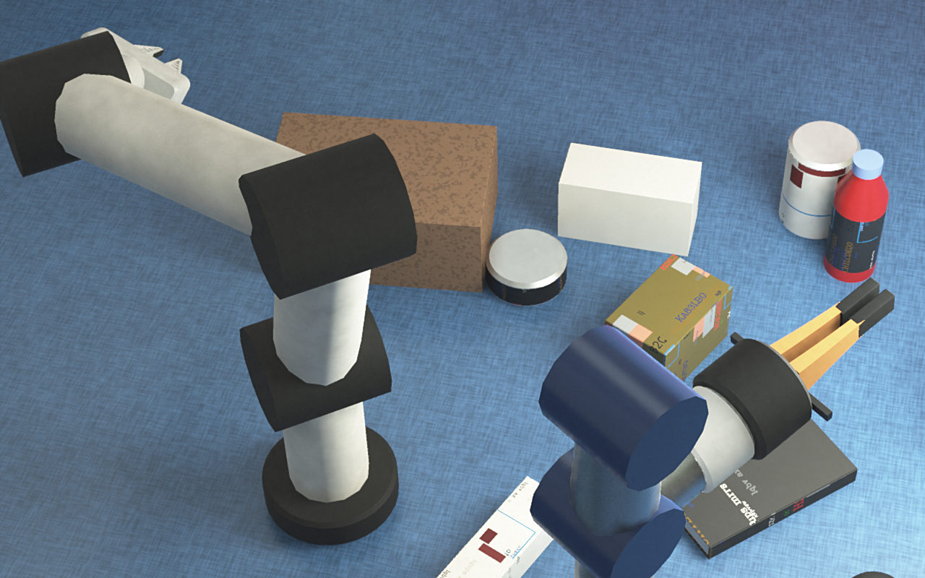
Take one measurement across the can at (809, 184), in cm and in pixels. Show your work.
Physical size ~ 12.6 cm
Edge pixels: (791, 232), (833, 122)
Apparent size = sqrt((833 - 791)**2 + (232 - 122)**2) = 118 px
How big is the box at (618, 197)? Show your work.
Physical size ~ 14.5 cm
Edge pixels: (558, 189), (696, 209)
Apparent size = sqrt((696 - 558)**2 + (209 - 189)**2) = 139 px
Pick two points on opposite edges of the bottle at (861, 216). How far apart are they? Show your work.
Physical size ~ 5.3 cm
Edge pixels: (832, 211), (883, 220)
Apparent size = sqrt((883 - 832)**2 + (220 - 211)**2) = 52 px
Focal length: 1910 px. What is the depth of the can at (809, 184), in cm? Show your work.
Distance from the camera = focal length * physical size / apparent size = 1910 * 12.6 / 118 = 203.9 cm
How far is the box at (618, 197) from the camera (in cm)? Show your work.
Distance from the camera = focal length * physical size / apparent size = 1910 * 14.5 / 139 = 199.2 cm
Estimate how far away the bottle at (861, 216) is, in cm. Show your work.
Distance from the camera = focal length * physical size / apparent size = 1910 * 5.3 / 52 = 194.7 cm
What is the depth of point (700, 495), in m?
1.785
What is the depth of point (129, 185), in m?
2.112
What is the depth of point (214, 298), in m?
1.995
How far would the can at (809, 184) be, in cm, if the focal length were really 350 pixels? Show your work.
Distance from the camera = focal length * physical size / apparent size = 350 * 12.6 / 118 = 37.4 cm
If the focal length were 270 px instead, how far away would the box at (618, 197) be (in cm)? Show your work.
Distance from the camera = focal length * physical size / apparent size = 270 * 14.5 / 139 = 28.2 cm
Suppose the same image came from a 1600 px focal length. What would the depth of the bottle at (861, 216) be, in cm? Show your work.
Distance from the camera = focal length * physical size / apparent size = 1600 * 5.3 / 52 = 163.1 cm
